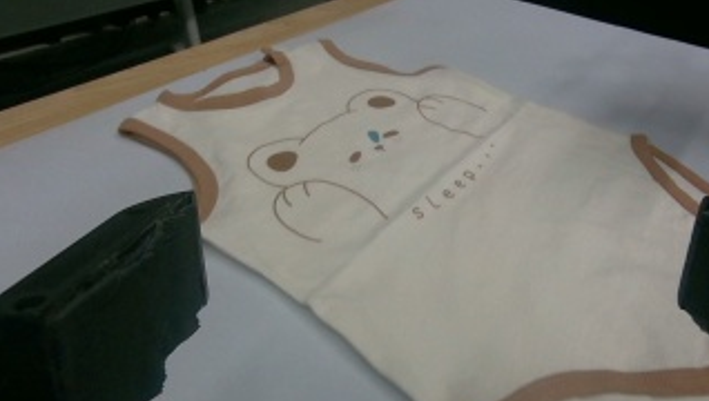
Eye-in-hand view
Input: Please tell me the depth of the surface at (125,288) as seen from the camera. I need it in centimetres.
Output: 6.8 cm
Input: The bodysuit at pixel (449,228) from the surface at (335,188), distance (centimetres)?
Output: 8.0 cm
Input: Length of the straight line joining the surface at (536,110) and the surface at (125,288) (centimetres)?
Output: 38.5 cm
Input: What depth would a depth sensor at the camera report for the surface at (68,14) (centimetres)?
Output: 160.4 cm
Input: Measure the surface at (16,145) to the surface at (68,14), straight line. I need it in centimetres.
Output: 150.8 cm
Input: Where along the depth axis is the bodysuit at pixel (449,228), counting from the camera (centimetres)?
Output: 28.8 cm
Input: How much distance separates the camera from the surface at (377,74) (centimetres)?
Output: 44.7 cm
